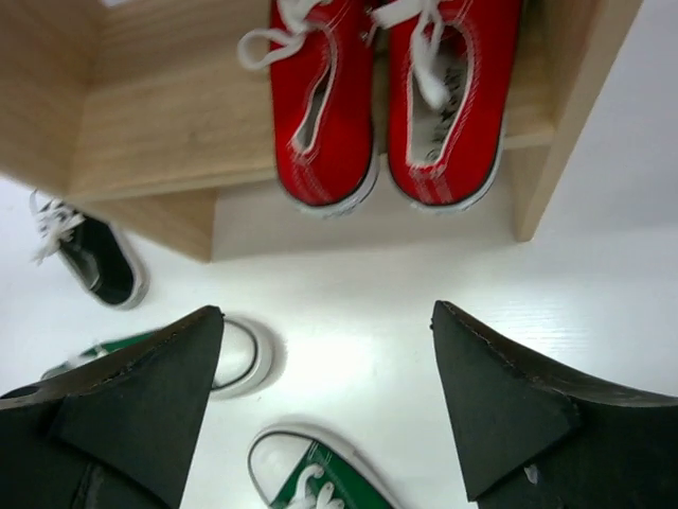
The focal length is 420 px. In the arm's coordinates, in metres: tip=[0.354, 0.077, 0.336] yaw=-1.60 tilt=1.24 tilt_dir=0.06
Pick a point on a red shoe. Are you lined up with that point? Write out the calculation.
Red shoe: at (321, 55)
Going straight down, the gripper lands at: (421, 377)
Gap right in the picture ≈ -0.016 m
Gap up in the picture ≈ 0.163 m
Picture right, in the arm's axes = (cos(yaw), sin(yaw)) = (cos(-1.60), sin(-1.60)) = (-0.029, -1.000)
Picture up, in the arm's axes = (-sin(yaw), cos(yaw)) = (1.000, -0.029)
Move = gap right × picture right + gap up × picture up = -0.016 × (-0.029, -1.000) + 0.163 × (1.000, -0.029) = (0.163, 0.011) m
New position = tip + move = (0.354, 0.077) + (0.163, 0.011) = (0.517, 0.088) m
Distance to move = √(0.163² + 0.011²) = 0.163 m
Lined up (within 0.02 m)? 0.163 ≥ 0.02, so no
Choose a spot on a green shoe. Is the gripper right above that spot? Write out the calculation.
Green shoe: at (302, 467)
Going straight down, the gripper lands at: (421, 377)
Gap right in the picture ≈ -0.115 m
Gap up in the picture ≈ -0.082 m
Picture right, in the arm's axes = (cos(yaw), sin(yaw)) = (cos(-1.60), sin(-1.60)) = (-0.029, -1.000)
Picture up, in the arm's axes = (-sin(yaw), cos(yaw)) = (1.000, -0.029)
Move = gap right × picture right + gap up × picture up = -0.115 × (-0.029, -1.000) + (-0.082) × (1.000, -0.029) = (-0.079, 0.117) m
New position = tip + move = (0.354, 0.077) + (-0.079, 0.117) = (0.275, 0.194) m
Distance to move = √((-0.079)² + 0.117²) = 0.141 m
Lined up (within 0.02 m)? 0.141 ≥ 0.02, so no
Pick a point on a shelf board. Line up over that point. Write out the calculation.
Shelf board: at (177, 117)
Going straight down, the gripper lands at: (421, 377)
Gap right in the picture ≈ -0.152 m
Gap up in the picture ≈ 0.188 m
Picture right, in the arm's axes = (cos(yaw), sin(yaw)) = (cos(-1.60), sin(-1.60)) = (-0.029, -1.000)
Picture up, in the arm's axes = (-sin(yaw), cos(yaw)) = (1.000, -0.029)
Move = gap right × picture right + gap up × picture up = -0.152 × (-0.029, -1.000) + 0.188 × (1.000, -0.029) = (0.192, 0.147) m
New position = tip + move = (0.354, 0.077) + (0.192, 0.147) = (0.546, 0.224) m
Distance to move = √(0.192² + 0.147²) = 0.242 m
Lined up already (within 0.02 m)? 0.242 ≥ 0.02, so no
